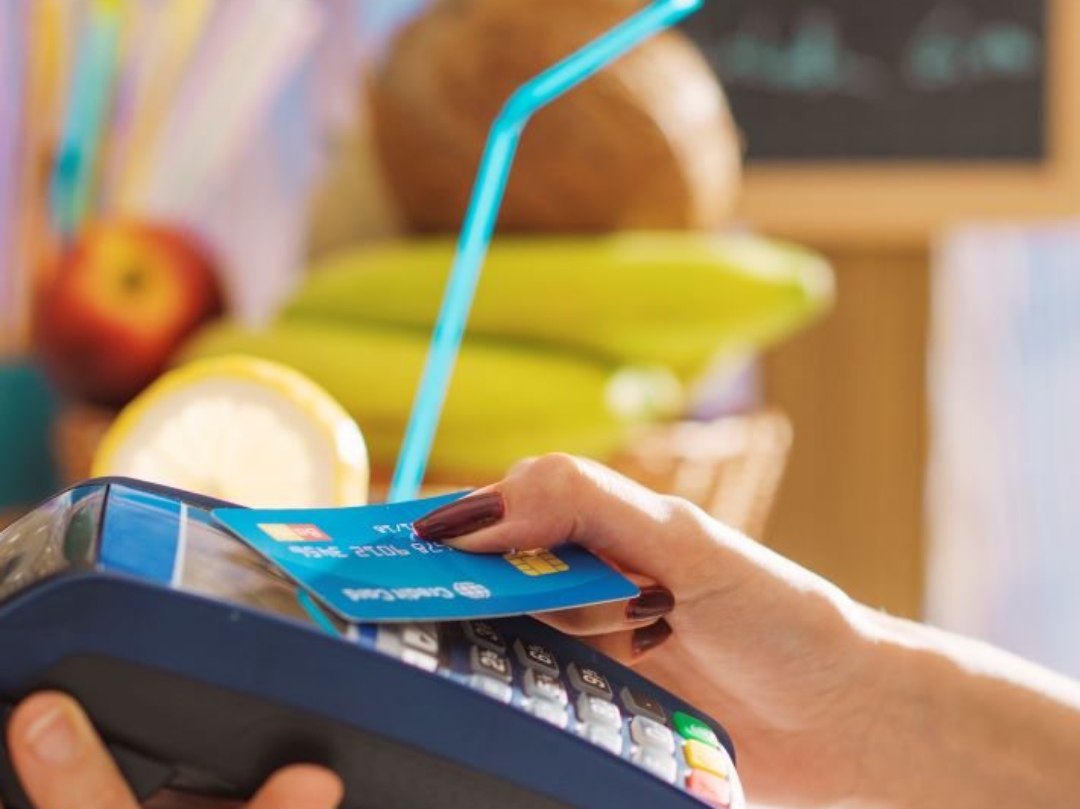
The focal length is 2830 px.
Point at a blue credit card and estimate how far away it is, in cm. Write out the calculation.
Pixel: (413, 565)
Edges: (221, 525), (632, 594)
Apparent size = √((632 - 221)² + (594 - 525)²) = 417 px
True size ≈ 8.0 cm
Distance from the camera = focal length × true size / apparent size = 2830 × 8.0 / 417 = 54.3 cm
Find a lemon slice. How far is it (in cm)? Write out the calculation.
Pixel: (239, 436)
Edges: (111, 425), (363, 451)
Apparent size = √((363 - 111)² + (451 - 425)²) = 253 px
True size ≈ 5.9 cm
Distance from the camera = focal length × true size / apparent size = 2830 × 5.9 / 253 = 66.0 cm
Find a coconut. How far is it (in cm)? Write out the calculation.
Pixel: (567, 144)
Edges: (374, 75), (738, 160)
Apparent size = √((738 - 374)² + (160 - 75)²) = 374 px
True size ≈ 12.9 cm
Distance from the camera = focal length × true size / apparent size = 2830 × 12.9 / 374 = 97.6 cm
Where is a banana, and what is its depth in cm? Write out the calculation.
Pixel: (591, 293)
Edges: (301, 289), (831, 293)
Apparent size = √((831 - 301)² + (293 - 289)²) = 530 px
True size ≈ 17.5 cm
Distance from the camera = focal length × true size / apparent size = 2830 × 17.5 / 530 = 93.4 cm
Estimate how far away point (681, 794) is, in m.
0.532
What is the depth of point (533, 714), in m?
0.519
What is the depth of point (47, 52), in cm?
102.5
